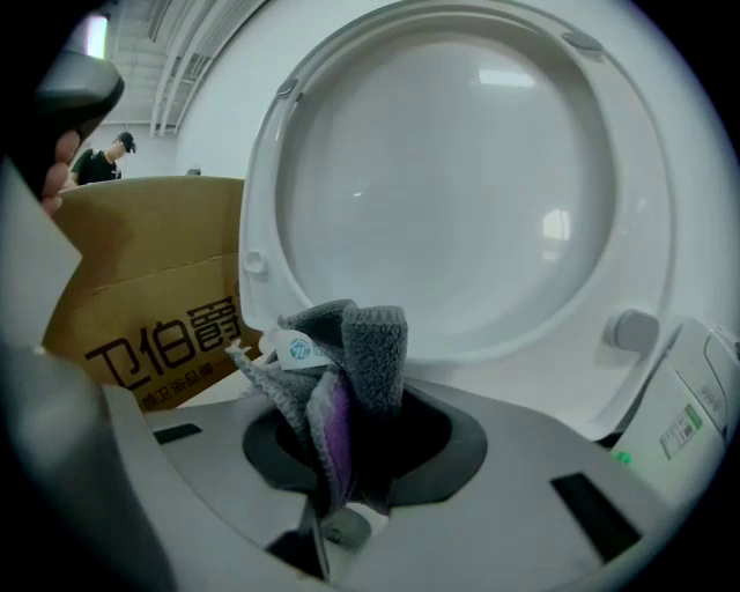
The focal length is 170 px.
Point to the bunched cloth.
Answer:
[341,359]

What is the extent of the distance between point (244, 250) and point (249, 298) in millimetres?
54

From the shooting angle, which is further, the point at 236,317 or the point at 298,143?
the point at 236,317

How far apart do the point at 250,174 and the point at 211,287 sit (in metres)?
0.18

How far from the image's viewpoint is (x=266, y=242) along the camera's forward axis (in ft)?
0.52

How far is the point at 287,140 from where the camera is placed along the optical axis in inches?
5.04

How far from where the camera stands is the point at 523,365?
3.35 inches

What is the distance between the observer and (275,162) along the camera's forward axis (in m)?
0.14

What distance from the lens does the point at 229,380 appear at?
0.470 ft

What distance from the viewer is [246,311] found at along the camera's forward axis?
0.18 metres

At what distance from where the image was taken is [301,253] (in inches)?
5.87

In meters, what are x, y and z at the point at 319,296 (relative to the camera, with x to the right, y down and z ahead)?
(-0.043, 0.003, 0.144)

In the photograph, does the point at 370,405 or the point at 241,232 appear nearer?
the point at 370,405

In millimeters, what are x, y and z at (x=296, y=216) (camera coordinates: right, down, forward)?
(-69, -70, 146)

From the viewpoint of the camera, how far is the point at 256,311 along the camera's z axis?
0.574 feet

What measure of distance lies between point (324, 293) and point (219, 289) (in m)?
0.23

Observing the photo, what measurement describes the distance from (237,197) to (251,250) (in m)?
0.16

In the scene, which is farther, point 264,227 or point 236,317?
point 236,317
